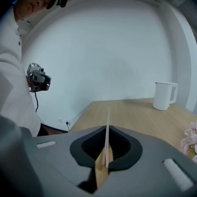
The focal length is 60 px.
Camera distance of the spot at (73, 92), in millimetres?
roughly 750 mm
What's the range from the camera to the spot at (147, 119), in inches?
roughly 11 in
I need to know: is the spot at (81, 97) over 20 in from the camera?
yes
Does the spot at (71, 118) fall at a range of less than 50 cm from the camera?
no
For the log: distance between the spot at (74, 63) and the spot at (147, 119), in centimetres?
roughly 90 cm
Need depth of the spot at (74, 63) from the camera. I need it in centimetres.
roughly 63 cm
